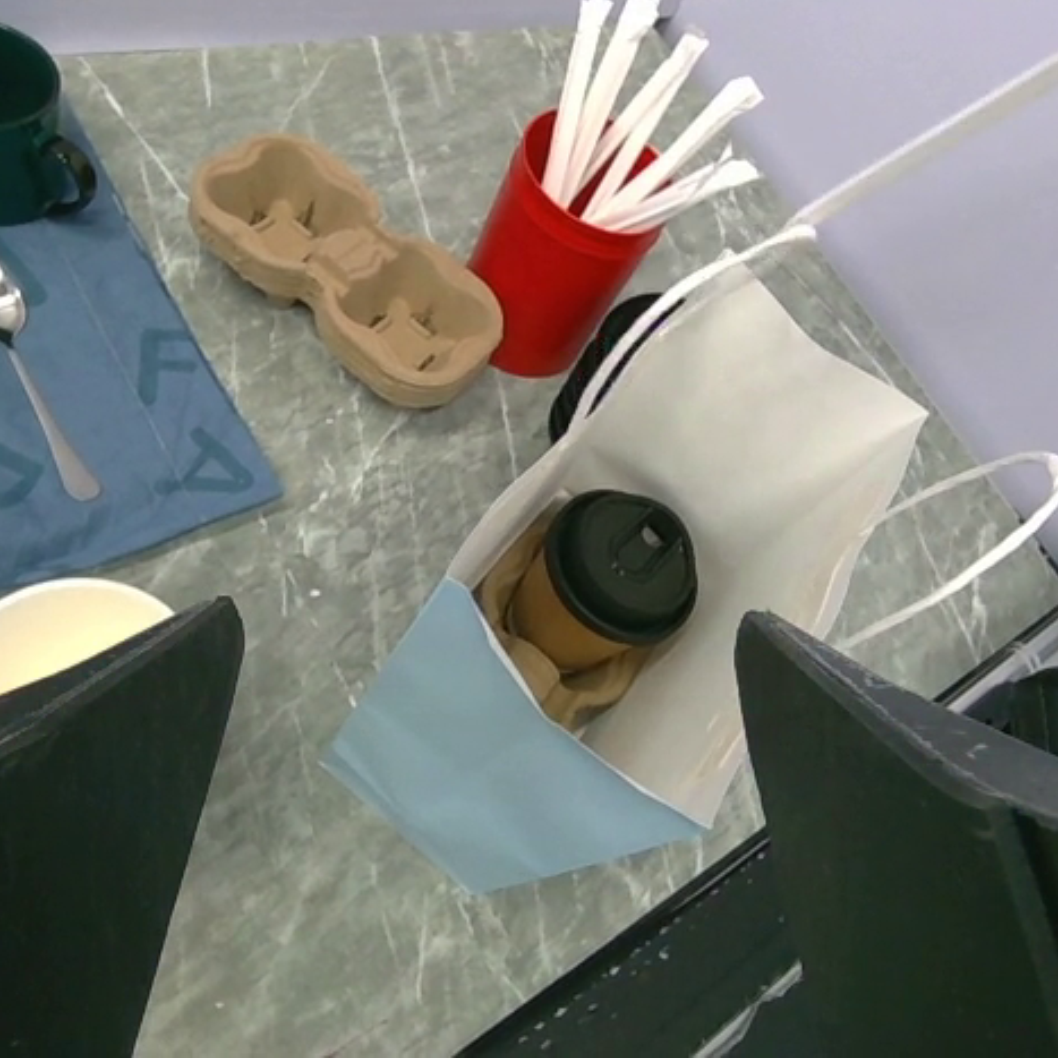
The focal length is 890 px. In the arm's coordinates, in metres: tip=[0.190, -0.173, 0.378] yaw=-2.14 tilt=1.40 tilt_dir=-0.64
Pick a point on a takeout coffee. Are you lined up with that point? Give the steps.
Takeout coffee: at (610, 583)
Spot straight below the gripper: (254, 881)
Error right in the picture ≈ 0.141 m
Error up in the picture ≈ 0.133 m
Picture right, in the arm's axes = (cos(yaw), sin(yaw)) = (cos(-2.14), sin(-2.14)) = (-0.539, -0.842)
Picture up, in the arm's axes = (-sin(yaw), cos(yaw)) = (0.842, -0.539)
Move = error right * picture right + error up * picture up = 0.141 * (-0.539, -0.842) + 0.133 * (0.842, -0.539) = (0.036, -0.190) m
Target = tip + move = (0.190, -0.173) + (0.036, -0.190) = (0.226, -0.363) m
Length of the move = sqrt(0.036^2 + (-0.190)^2) = 0.193 m
Lined up (within 0.02 m)? 0.193 >= 0.02, so no
